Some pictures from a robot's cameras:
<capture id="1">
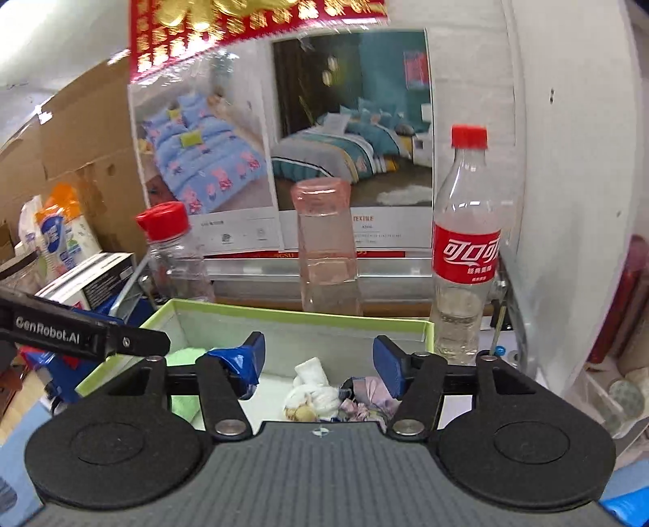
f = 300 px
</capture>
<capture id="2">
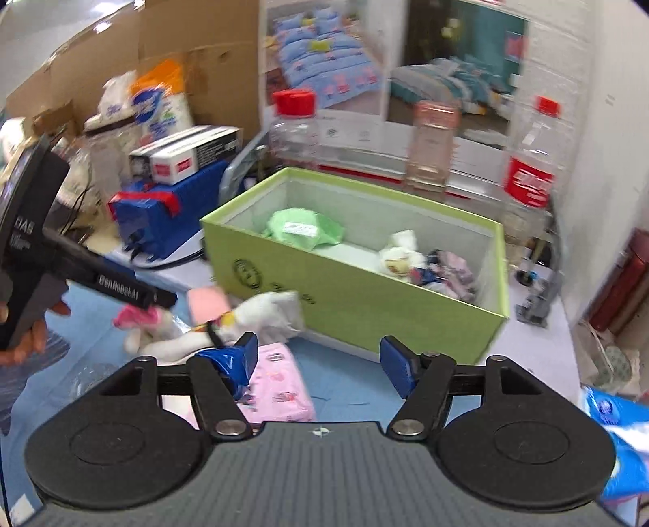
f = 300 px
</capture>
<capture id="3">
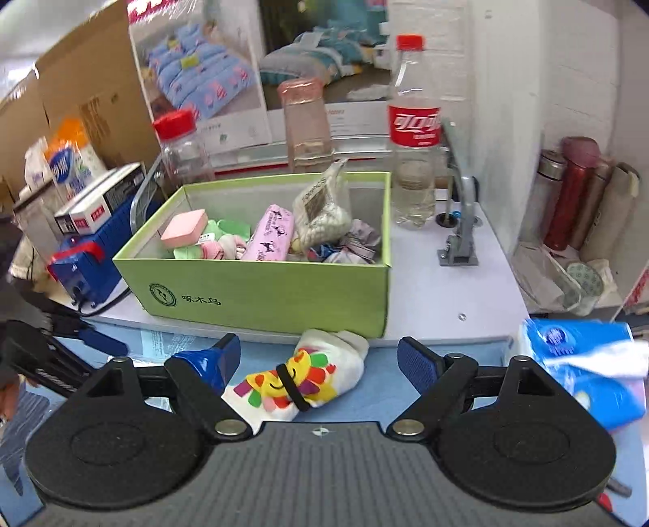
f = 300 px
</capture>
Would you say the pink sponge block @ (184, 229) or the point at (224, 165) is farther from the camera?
the point at (224, 165)
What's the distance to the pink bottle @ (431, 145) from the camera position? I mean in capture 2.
12.4 inches
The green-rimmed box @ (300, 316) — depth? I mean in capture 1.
10.6 inches
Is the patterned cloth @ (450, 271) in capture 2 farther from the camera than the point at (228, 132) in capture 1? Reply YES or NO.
NO
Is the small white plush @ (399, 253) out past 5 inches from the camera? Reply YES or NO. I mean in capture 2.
YES
